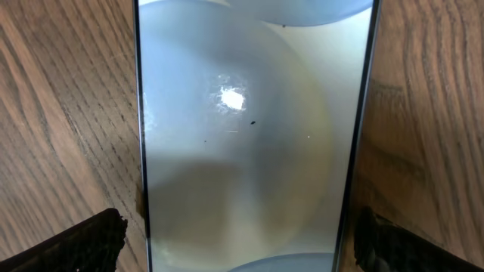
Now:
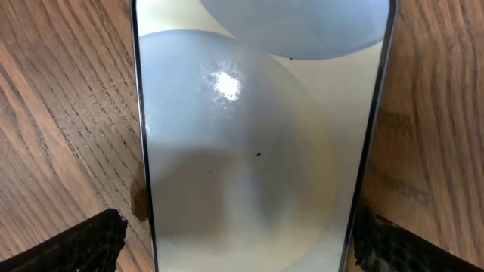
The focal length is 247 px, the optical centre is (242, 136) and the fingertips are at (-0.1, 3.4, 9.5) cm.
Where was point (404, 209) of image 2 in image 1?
[400, 186]
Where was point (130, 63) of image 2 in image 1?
[130, 36]
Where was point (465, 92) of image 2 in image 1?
[456, 62]
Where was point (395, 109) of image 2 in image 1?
[387, 81]
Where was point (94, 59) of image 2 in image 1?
[96, 33]
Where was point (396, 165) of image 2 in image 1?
[391, 139]
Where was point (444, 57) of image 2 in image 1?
[433, 28]
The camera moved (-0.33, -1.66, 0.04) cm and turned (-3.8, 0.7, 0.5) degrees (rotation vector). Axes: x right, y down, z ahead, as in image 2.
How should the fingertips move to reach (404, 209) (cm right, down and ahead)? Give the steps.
Same point in image 1: (400, 186)
Lens distortion: small
With the camera's turn undone = (400, 186) rotated by (3.8, -0.7, -0.5) degrees = (394, 167)
Parallax in y = 167 − 209 = -42 px
Pixels from centre = 167 − 136 = 31 px
Depth = (focal length × move down − pixels from centre × move ahead) / parallax = (247 × (-1.66) − 31 × 0.04) / (-42) = (-410.02 − 1.24) / (-42) = -411.26 / (-42) = 9.8 cm
Right of the camera = (x − centre x) × depth / focal length = (404 − 242) × 9.8 / 247 = 6.4 cm
Down from the camera = (y − centre y) × depth / focal length = (209 − 136) × 9.8 / 247 = 2.9 cm
From the fingertips = (right, down, depth) − fingertips = (6.4, 2.9, 9.8) − (-0.1, 3.4, 9.5) = (6.5, -0.5, 0.3) cm
Between the fingers? no
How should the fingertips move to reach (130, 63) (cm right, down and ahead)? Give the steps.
Same point in image 1: (130, 36)
Lens distortion: small
With the camera's turn undone = (130, 36) rotated by (3.8, -0.7, -0.5) degrees = (122, 17)
Parallax in y = 17 − 63 = -46 px
Pixels from centre = 17 − 136 = -119 px
Depth = (focal length × move down − pixels from centre × move ahead) / parallax = (247 × (-1.66) − (-119) × 0.04) / (-46) = (-410.02 − (-4.76)) / (-46) = -405.26 / (-46) = 8.8 cm
Right of the camera = (x − centre x) × depth / focal length = (130 − 242) × 8.8 / 247 = -4.0 cm
Down from the camera = (y − centre y) × depth / focal length = (63 − 136) × 8.8 / 247 = -2.6 cm
From the fingertips = (right, down, depth) − fingertips = (-4.0, -2.6, 8.8) − (-0.1, 3.4, 9.5) = (-3.9, -6.0, -0.7) cm
Between the fingers? no
